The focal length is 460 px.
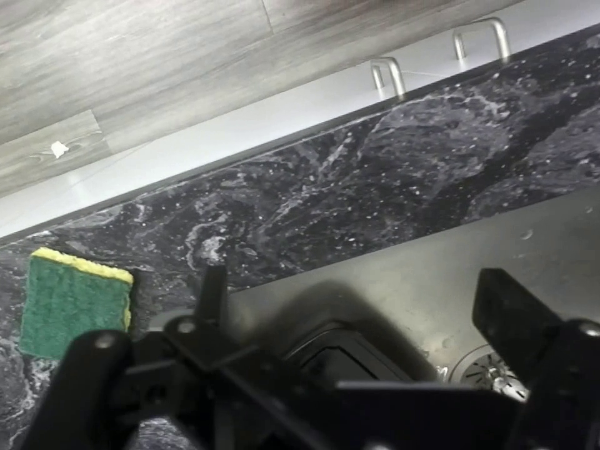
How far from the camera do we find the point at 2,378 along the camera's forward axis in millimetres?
345

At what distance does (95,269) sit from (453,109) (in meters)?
0.257

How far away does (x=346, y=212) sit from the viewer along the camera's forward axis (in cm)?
30.2

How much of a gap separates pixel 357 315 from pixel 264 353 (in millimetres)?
415

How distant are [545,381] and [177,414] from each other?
82mm

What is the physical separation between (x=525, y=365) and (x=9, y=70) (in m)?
1.396

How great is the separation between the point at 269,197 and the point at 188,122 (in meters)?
0.972

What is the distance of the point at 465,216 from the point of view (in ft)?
0.987

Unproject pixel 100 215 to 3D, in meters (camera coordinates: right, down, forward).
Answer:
(-0.135, -0.006, 0.302)

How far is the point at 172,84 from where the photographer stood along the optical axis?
1.165 metres

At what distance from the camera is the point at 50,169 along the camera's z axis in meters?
1.251

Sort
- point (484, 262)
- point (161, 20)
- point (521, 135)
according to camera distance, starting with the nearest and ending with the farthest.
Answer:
1. point (521, 135)
2. point (484, 262)
3. point (161, 20)

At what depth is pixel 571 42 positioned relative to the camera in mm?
268

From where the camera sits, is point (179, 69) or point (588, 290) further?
point (179, 69)

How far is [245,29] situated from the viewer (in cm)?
111.6

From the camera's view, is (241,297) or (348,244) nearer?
(348,244)

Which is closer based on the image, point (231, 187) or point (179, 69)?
point (231, 187)

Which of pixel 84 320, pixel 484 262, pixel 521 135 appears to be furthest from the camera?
pixel 484 262

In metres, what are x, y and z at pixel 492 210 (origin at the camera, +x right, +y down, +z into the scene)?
(0.121, -0.009, 0.299)

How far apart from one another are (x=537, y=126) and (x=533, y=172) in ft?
0.092

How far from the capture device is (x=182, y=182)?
0.969ft

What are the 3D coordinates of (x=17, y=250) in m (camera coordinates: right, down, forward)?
(-0.198, 0.018, 0.309)

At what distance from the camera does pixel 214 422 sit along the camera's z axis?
0.321ft
